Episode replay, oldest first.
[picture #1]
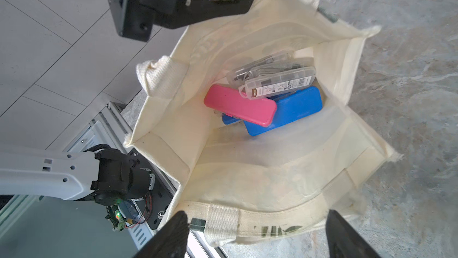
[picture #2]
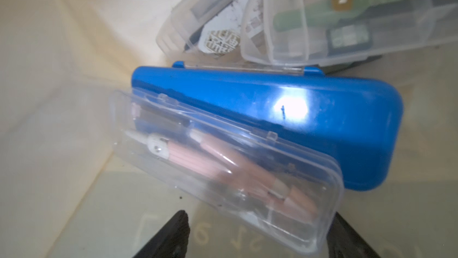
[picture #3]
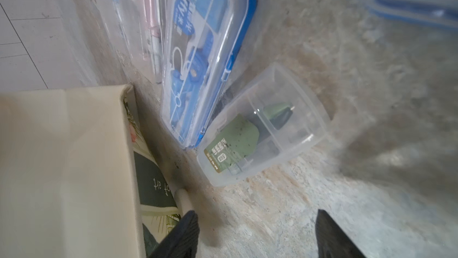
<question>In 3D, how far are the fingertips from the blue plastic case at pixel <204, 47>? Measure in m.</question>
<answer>roughly 0.093 m</answer>
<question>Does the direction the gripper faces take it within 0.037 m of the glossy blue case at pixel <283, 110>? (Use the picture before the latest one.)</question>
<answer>nope</answer>
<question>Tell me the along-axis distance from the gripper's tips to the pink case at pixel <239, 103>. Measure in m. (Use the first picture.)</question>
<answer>roughly 0.189 m</answer>
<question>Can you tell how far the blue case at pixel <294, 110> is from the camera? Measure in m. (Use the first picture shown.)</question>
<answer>roughly 0.285 m</answer>
